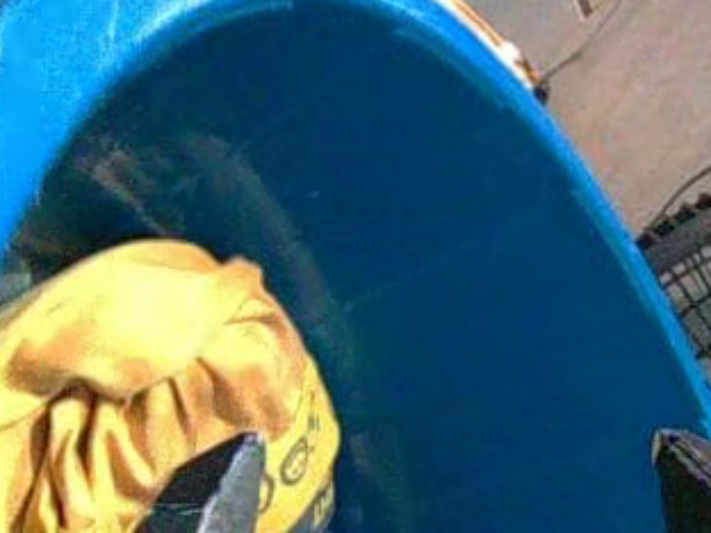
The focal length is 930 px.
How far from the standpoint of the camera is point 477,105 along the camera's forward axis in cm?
23.8

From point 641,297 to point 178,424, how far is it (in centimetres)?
14.7

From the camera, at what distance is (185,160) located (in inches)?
9.57

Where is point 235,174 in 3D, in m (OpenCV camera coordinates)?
(-0.033, -0.024, 0.255)

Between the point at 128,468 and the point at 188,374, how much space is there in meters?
0.025

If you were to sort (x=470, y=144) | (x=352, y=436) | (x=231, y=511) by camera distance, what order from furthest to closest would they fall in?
(x=352, y=436), (x=470, y=144), (x=231, y=511)

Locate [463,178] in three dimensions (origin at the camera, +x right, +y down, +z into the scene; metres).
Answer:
(0.029, -0.023, 0.258)

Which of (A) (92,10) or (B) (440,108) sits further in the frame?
(B) (440,108)

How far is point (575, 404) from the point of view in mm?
292

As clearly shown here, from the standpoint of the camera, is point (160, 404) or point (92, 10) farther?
point (160, 404)

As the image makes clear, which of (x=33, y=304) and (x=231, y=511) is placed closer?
(x=231, y=511)

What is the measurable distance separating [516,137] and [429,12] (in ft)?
0.155

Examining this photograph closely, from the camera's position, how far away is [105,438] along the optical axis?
20.7 centimetres

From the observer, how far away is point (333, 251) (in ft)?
0.927

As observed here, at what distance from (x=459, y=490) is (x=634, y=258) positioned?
0.102 m

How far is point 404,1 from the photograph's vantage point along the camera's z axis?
8.29 inches

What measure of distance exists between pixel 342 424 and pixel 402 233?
0.091m

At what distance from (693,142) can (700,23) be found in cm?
16.7

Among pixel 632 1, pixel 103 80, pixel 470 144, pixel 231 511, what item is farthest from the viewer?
pixel 632 1

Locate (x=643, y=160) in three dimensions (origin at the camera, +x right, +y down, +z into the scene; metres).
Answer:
(0.319, -0.115, 1.055)

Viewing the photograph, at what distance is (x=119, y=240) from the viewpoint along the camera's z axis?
25.7 centimetres

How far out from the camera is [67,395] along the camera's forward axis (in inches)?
8.17

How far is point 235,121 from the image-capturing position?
0.231 metres
